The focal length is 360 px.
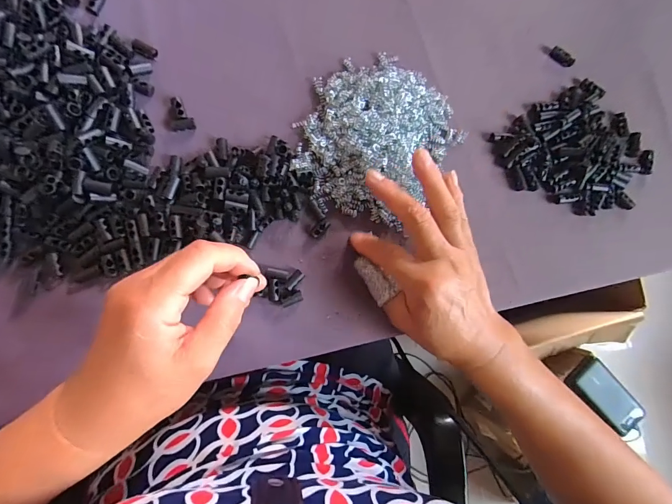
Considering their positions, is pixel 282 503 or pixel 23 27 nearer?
pixel 282 503

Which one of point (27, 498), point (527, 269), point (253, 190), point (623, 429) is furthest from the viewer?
point (623, 429)

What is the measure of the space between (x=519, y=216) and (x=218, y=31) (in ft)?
1.061

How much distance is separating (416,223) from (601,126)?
9.96 inches

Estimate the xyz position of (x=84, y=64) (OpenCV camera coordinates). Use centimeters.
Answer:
(-19.3, -14.4, 27.7)

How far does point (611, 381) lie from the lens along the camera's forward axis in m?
0.711

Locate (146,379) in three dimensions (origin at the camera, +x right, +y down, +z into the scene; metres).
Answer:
(-0.097, 0.065, 0.185)

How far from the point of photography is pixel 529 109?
0.350 m

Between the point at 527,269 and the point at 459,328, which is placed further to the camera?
the point at 527,269

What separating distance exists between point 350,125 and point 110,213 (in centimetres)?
20.3

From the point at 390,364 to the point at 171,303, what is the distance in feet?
0.994

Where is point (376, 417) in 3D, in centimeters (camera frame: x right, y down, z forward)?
(4.5, 18.5, 40.3)

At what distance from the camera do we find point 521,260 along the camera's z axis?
340 mm

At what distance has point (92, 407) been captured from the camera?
187 millimetres

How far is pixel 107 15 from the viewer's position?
0.295 metres

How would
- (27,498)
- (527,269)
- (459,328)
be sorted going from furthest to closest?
(527,269) → (459,328) → (27,498)

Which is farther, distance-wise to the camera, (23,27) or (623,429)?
(623,429)

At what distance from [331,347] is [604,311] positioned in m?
0.727

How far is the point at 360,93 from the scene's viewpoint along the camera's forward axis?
0.309 metres

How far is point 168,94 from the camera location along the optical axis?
29.9 cm

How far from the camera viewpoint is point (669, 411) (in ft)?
4.247

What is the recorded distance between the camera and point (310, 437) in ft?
0.920

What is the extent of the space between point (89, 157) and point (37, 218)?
0.060 m
